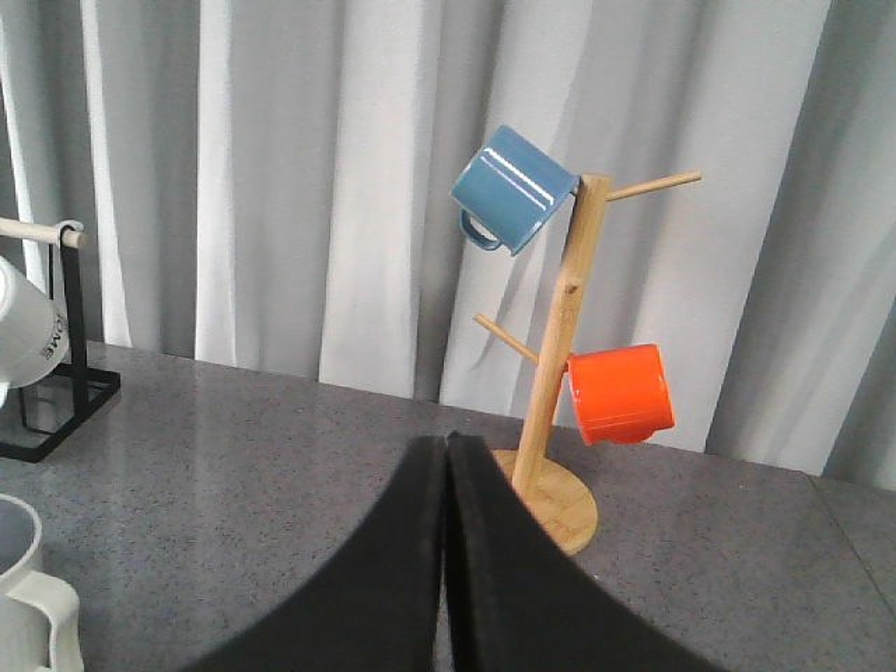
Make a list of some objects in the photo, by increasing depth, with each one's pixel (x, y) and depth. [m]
blue mug: [510, 188]; 0.471 m
red mug: [619, 395]; 0.512 m
wooden mug rack: [566, 508]; 0.587 m
black mug rack: [35, 419]; 0.605 m
white curtain: [259, 185]; 0.677 m

